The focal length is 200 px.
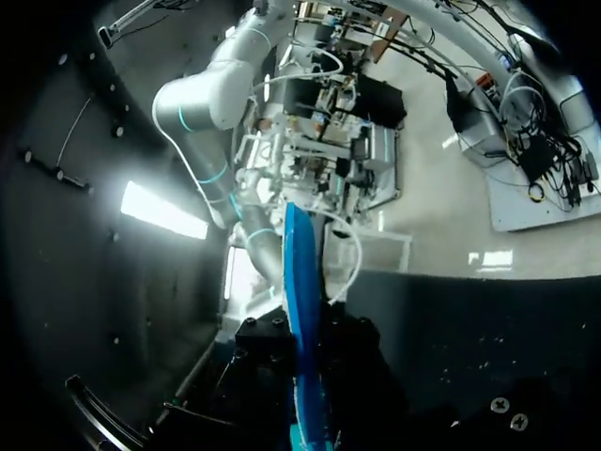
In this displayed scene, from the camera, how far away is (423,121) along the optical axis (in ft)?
4.18

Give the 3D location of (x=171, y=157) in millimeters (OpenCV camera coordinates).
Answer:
(-2003, -1091, 2322)

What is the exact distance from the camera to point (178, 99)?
24.2 cm

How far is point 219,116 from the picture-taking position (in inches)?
10.53

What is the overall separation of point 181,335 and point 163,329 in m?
0.71

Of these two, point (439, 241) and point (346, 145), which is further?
point (346, 145)

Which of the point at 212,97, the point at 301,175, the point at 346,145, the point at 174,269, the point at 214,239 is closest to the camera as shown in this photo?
the point at 212,97

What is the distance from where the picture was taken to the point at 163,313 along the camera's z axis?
2.74 meters

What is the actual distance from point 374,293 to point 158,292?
141.22 inches

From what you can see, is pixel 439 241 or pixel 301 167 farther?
pixel 301 167

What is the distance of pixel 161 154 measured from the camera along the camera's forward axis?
2093mm

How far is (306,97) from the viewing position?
1.69 m

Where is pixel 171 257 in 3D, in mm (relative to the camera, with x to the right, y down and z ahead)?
(-2447, 499, 3002)

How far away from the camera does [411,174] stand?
1.46m

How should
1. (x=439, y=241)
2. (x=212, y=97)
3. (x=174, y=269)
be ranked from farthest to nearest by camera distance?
(x=174, y=269) > (x=439, y=241) > (x=212, y=97)

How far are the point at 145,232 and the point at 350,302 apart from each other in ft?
9.67

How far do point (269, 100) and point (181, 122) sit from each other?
225.21 inches

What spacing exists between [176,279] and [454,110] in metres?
4.36

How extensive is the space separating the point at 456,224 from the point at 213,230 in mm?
4804

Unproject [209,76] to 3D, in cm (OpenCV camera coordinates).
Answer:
(-16.3, -26.2, 23.2)

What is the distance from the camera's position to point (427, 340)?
24.8cm

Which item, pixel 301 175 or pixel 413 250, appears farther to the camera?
pixel 301 175

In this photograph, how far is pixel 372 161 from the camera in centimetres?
169.9
